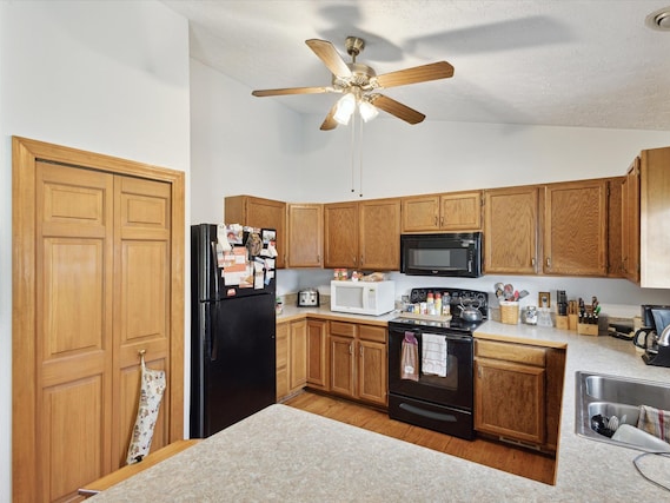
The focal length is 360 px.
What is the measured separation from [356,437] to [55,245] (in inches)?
68.0

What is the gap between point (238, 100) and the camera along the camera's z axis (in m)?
3.56

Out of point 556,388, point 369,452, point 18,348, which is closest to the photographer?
point 369,452

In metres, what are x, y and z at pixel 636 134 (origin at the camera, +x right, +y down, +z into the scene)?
(2.29, -0.88, 2.69)

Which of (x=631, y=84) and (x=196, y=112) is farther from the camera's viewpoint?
(x=196, y=112)

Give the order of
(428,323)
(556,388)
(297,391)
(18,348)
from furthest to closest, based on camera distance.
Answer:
(297,391), (428,323), (556,388), (18,348)

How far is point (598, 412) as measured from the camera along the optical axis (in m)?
1.62

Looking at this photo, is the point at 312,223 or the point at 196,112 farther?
the point at 312,223

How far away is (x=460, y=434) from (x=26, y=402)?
9.07ft

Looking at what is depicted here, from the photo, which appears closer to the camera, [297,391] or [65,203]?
[65,203]

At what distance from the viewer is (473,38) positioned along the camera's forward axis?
180cm

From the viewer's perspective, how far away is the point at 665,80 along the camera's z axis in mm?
1843

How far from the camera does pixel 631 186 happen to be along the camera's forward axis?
2162 millimetres

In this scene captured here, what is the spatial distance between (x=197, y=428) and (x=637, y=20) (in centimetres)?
323

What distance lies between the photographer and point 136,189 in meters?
2.19

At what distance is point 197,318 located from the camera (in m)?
2.53

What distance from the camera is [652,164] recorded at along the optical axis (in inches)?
73.1

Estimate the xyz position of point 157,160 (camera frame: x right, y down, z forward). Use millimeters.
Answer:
(-1108, -566, 2295)

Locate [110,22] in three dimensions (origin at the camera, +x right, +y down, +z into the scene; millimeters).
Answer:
(-1254, -1276, 2058)

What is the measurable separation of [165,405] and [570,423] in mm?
2251

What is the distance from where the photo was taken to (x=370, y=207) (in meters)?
3.65

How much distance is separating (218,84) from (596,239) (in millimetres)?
3401

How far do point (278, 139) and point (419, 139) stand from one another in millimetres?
1560
